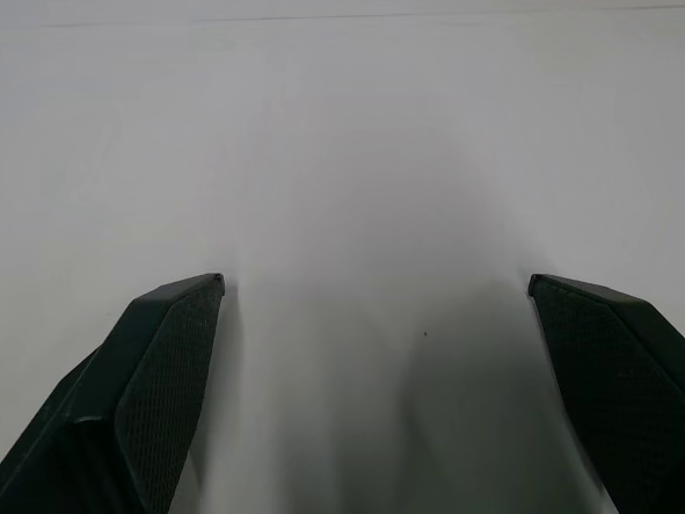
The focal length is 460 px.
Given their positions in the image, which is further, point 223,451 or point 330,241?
point 330,241

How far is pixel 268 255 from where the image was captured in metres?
0.112

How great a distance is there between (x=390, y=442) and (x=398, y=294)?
0.034 m

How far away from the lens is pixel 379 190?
0.413ft

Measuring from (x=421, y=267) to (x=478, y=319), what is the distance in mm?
19

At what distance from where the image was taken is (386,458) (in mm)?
86

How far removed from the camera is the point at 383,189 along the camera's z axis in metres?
0.126

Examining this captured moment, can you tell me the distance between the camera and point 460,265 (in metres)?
0.113

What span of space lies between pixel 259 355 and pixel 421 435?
0.121 ft

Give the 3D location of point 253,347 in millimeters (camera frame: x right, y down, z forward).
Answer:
(-19, 20, 98)

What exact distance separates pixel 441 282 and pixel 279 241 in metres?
0.041

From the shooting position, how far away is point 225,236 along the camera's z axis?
11.6 cm

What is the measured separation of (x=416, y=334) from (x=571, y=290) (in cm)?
3.3

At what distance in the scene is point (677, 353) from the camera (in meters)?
0.063

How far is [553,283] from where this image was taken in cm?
8.9

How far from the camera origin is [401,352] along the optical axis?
0.099 meters

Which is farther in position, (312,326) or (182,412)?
(312,326)

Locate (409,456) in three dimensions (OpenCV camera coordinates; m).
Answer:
(0.013, 0.038, 0.086)

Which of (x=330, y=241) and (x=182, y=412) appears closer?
(x=182, y=412)

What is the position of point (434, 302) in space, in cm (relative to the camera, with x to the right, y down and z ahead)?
(2.1, 1.1, 10.7)
